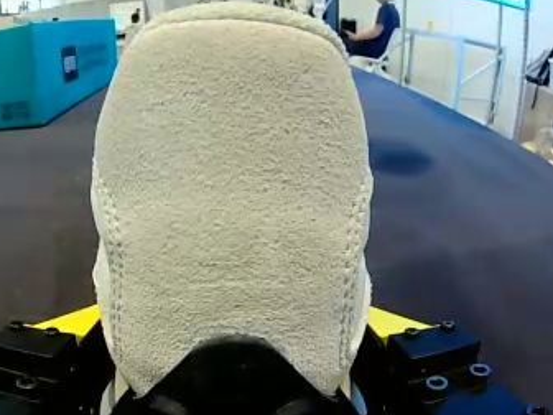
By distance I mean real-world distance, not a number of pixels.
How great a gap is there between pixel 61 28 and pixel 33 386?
1.682ft

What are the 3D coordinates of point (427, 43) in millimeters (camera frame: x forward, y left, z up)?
(3470, -1816, 1838)

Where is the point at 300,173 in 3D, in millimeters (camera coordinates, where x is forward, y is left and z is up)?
(67, -5, 6)

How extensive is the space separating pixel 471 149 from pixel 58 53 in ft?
1.847

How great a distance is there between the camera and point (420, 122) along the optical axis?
45.2 centimetres

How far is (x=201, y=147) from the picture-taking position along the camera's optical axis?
0.064 m

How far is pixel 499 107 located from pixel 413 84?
1.410 metres

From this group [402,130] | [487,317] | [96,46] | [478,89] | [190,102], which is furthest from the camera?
[478,89]

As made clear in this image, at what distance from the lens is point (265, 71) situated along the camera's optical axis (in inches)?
2.46

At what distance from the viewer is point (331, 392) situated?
7.1 cm

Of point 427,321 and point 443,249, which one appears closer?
point 427,321

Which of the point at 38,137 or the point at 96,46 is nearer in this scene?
the point at 38,137

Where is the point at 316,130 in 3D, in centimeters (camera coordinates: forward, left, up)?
(6.7, -0.8, 1.5)

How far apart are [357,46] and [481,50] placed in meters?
1.291

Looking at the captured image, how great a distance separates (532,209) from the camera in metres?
0.244

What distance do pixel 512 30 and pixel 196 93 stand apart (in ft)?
11.886

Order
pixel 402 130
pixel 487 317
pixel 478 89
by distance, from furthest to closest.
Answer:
pixel 478 89
pixel 402 130
pixel 487 317

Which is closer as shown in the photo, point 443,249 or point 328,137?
point 328,137

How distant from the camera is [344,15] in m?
4.094

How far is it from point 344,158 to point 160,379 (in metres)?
0.060

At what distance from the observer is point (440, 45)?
3246 millimetres

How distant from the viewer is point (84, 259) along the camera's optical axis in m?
0.171

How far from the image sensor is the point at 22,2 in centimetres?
439.1
